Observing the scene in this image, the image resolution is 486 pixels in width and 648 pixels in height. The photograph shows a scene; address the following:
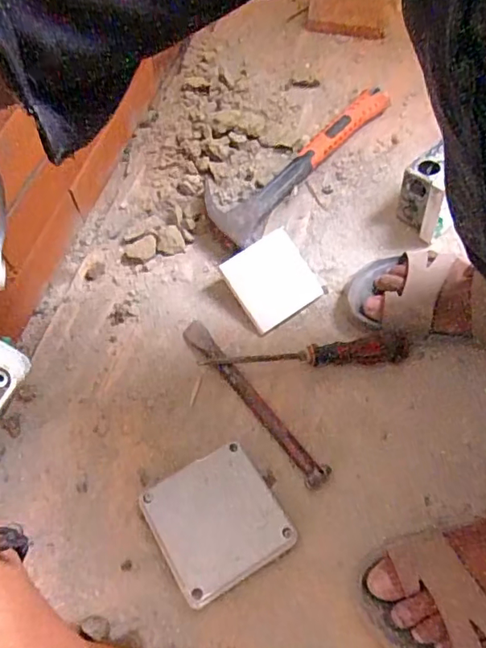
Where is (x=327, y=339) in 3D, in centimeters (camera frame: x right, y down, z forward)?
(9.4, 1.8, 58.5)

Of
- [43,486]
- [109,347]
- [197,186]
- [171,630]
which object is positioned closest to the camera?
[171,630]

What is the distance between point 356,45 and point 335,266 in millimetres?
385

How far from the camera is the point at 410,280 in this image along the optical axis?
0.546m

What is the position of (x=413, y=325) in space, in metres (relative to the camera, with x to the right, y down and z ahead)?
(0.177, 0.001, 0.541)

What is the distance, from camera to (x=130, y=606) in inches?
17.56

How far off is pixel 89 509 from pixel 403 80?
67.9 centimetres

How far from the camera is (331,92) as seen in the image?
72.3cm

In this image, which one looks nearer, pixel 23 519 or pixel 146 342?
pixel 23 519

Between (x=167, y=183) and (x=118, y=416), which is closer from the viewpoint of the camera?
(x=118, y=416)

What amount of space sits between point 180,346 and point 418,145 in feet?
1.363

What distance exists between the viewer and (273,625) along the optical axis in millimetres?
448

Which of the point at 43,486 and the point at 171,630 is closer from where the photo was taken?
the point at 171,630

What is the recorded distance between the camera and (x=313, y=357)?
0.539 metres

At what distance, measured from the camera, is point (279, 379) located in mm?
532

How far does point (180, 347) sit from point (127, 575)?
220 millimetres

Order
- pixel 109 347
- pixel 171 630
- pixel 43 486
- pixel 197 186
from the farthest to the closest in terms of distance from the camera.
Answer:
pixel 197 186 > pixel 109 347 > pixel 43 486 > pixel 171 630

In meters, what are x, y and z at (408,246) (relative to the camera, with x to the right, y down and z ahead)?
(0.195, -0.092, 0.617)

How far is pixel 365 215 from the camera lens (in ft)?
2.081

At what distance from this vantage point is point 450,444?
52.1cm

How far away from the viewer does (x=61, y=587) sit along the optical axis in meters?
0.456

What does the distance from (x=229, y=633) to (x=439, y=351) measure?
1.103 ft

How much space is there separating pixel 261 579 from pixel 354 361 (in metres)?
0.227
